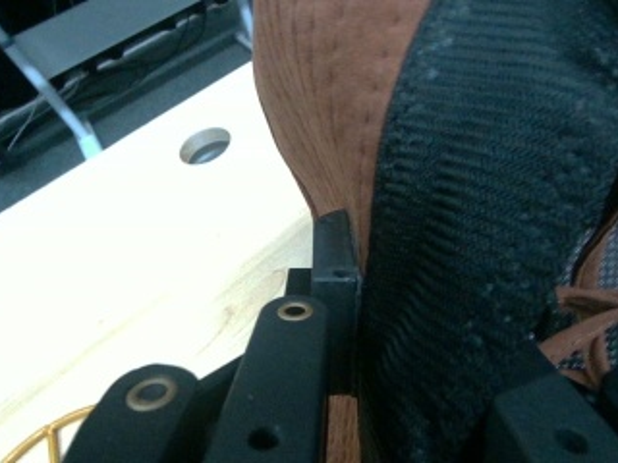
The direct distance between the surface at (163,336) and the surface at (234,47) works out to 66 in.
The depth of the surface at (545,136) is 2 in.
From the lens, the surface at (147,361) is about 11 in away.
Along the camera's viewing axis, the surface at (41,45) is 55 in out.
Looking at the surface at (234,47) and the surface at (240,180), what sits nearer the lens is the surface at (240,180).
